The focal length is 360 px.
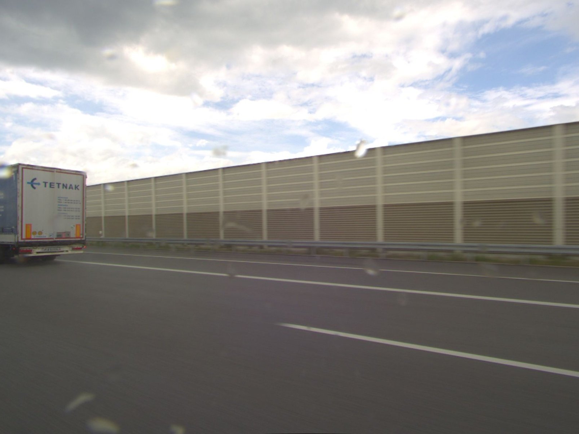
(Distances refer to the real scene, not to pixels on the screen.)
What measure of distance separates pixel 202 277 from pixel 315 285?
3765 millimetres

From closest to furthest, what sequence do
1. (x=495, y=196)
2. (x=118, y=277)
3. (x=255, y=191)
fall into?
(x=118, y=277), (x=495, y=196), (x=255, y=191)

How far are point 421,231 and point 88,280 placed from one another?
14.6 meters

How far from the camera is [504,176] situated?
15909 millimetres

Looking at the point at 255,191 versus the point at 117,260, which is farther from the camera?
the point at 255,191

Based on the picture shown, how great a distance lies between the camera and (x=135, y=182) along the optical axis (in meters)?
32.5

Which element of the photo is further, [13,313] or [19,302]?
[19,302]

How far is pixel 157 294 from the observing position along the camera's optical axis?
26.8 ft

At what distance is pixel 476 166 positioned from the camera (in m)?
16.6

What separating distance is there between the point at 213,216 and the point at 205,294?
1890 cm

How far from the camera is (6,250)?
15530 mm

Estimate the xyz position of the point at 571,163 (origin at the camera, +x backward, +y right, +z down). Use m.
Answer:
(-14.50, 11.90, -2.16)

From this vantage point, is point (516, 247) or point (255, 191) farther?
point (255, 191)

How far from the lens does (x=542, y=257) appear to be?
49.0 feet

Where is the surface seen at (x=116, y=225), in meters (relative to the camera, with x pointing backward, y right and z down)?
(-34.05, -16.17, 0.80)

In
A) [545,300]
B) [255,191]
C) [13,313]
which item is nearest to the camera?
[13,313]

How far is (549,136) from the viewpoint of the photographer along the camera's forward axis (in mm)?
14900

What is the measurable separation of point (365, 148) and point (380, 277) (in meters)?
10.8

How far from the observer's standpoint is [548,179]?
49.0ft

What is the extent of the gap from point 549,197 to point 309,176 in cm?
1235

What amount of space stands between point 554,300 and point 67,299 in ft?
33.3

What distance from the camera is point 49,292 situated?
8.50 metres

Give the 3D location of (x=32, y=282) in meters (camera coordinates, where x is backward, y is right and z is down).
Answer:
(-10.15, -7.10, 1.75)
